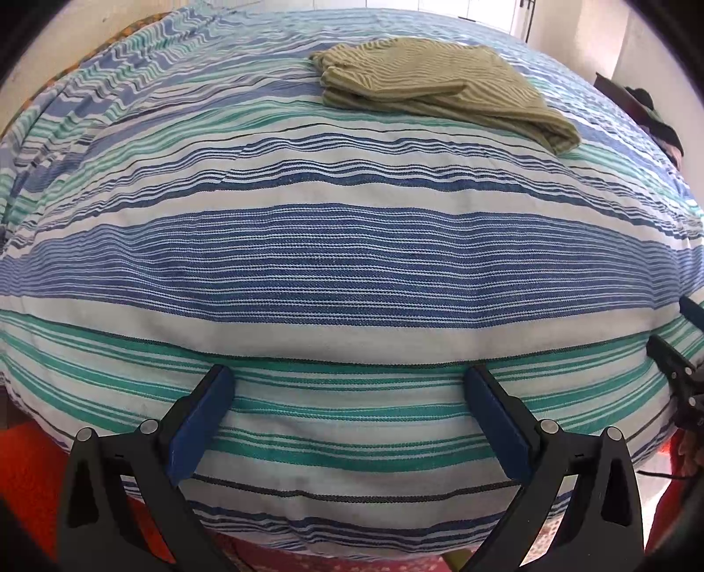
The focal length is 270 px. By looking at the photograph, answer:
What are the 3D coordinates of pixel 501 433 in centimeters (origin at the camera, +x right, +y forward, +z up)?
(5.2, 7.2, -4.9)

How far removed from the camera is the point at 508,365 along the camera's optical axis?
0.101m

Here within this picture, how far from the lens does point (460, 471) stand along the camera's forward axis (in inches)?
3.44

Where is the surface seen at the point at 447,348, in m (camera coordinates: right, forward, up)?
(0.041, 0.104, -0.024)

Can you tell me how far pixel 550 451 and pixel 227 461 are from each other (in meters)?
0.120

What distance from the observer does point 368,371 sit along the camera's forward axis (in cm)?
10.7

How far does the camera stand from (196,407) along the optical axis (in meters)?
0.075

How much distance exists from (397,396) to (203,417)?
0.076 m

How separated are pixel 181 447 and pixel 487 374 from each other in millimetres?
113

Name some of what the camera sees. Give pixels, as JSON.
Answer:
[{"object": "red-orange floor covering", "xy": [26, 474]}]

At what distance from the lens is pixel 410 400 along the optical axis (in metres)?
0.102

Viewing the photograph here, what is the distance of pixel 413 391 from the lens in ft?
0.341

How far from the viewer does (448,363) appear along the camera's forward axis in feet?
0.349

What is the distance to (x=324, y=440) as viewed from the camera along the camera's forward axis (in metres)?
0.096

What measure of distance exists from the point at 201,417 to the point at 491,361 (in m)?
0.117
